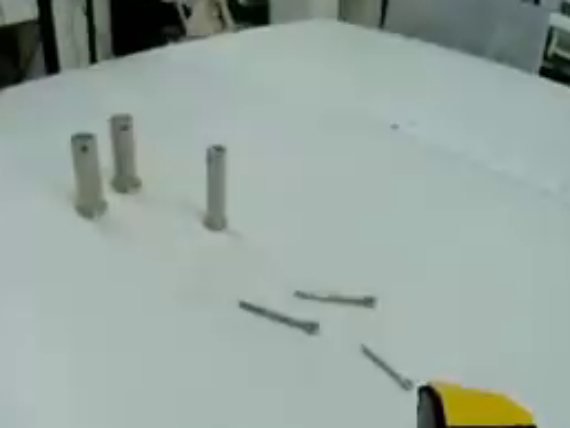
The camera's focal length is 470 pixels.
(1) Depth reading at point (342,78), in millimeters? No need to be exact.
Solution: 718 mm
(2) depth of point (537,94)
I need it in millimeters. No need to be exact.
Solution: 797 mm
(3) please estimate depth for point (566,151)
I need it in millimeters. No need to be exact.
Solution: 564 mm
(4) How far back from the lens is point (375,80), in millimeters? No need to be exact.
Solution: 726 mm
